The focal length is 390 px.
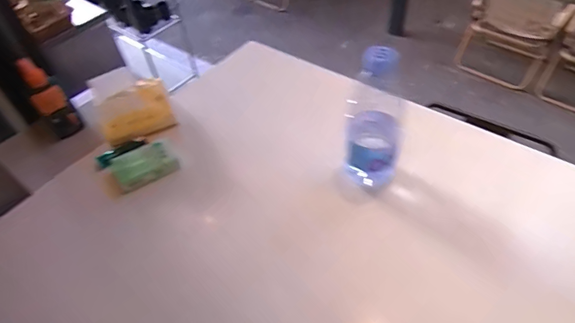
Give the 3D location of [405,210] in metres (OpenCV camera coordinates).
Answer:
(0.160, 0.066, 0.527)

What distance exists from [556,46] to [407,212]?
2.465m

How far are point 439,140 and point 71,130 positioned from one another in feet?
1.920

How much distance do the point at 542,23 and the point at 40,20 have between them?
266.5cm

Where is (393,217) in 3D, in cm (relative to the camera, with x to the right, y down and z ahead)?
(14.3, 7.6, 52.8)

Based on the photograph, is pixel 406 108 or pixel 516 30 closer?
pixel 406 108

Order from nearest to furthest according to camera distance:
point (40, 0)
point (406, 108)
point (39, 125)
point (406, 108) → point (39, 125) → point (40, 0)

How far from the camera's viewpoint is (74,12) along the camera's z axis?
5.409ft

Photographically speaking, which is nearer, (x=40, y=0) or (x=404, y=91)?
(x=40, y=0)

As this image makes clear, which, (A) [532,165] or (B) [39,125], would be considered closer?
(A) [532,165]

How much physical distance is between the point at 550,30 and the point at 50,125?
8.764 ft

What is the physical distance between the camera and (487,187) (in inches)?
20.30

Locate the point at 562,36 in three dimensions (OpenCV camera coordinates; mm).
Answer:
(1622, -737, 2300)

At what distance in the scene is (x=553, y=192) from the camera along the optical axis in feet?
1.641

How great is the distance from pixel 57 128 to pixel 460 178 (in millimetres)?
633

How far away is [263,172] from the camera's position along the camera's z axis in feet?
1.885

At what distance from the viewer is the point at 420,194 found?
0.524m

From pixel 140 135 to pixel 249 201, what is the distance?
0.222 m

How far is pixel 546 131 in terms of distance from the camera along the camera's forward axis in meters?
2.491

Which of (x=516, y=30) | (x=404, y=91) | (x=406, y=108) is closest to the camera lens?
(x=406, y=108)

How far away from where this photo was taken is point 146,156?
582mm

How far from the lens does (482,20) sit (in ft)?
8.281

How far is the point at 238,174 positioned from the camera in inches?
22.87
